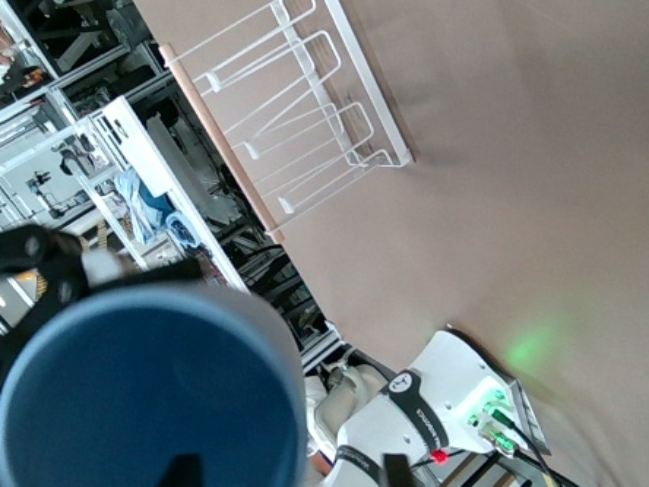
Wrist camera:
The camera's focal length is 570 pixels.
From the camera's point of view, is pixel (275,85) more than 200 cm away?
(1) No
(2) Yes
(1) No

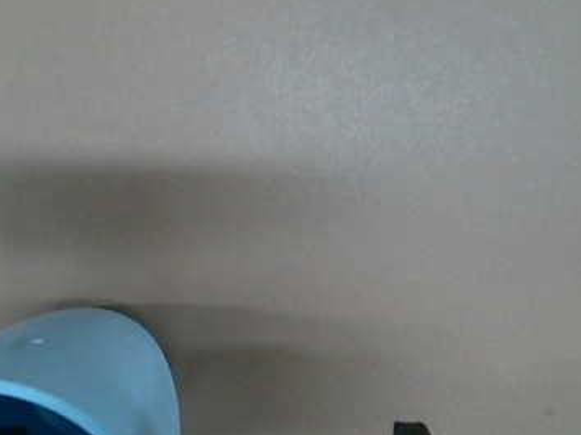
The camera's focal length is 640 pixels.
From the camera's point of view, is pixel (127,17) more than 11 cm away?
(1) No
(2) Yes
(2) Yes

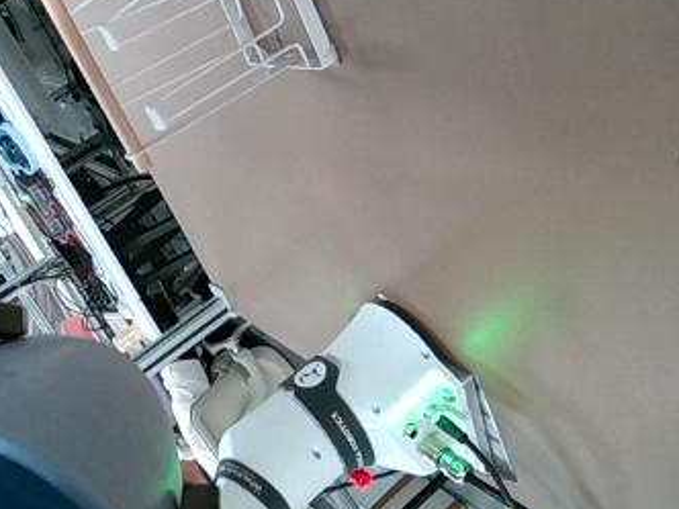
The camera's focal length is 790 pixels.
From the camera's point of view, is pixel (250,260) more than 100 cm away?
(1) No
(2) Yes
(2) Yes

